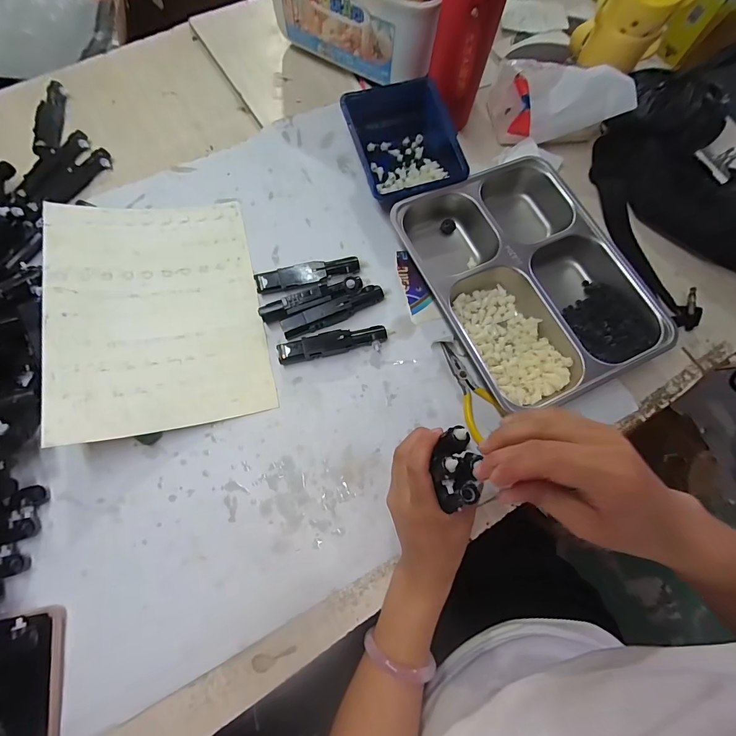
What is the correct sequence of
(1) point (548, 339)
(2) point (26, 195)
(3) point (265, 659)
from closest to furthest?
(3) point (265, 659), (1) point (548, 339), (2) point (26, 195)

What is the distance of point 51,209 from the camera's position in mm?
420

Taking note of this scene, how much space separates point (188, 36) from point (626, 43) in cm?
60.0

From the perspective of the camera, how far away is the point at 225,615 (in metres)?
0.343

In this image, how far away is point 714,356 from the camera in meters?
0.429

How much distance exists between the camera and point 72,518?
37.1 centimetres

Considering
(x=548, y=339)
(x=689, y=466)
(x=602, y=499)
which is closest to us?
(x=602, y=499)

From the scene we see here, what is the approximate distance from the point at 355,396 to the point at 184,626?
0.265 meters

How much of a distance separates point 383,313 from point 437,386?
4.08 inches

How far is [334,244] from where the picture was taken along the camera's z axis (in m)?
0.461

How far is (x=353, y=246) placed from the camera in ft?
1.500

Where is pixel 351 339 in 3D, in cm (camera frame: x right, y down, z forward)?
(-1.8, -3.2, 41.5)

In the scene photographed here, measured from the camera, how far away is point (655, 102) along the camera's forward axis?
45.4cm

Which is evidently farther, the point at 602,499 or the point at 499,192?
the point at 499,192

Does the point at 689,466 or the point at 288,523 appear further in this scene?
the point at 689,466

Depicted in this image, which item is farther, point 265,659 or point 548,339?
point 548,339

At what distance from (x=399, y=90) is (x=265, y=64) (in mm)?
227

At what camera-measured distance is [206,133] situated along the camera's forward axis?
0.514 meters

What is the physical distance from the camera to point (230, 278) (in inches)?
17.72

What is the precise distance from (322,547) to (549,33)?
781 millimetres

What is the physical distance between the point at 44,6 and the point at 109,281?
0.538m

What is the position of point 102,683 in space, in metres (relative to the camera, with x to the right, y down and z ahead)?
(-0.232, 0.275, 0.330)

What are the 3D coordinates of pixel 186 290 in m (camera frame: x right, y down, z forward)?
(-0.209, -0.089, 0.437)
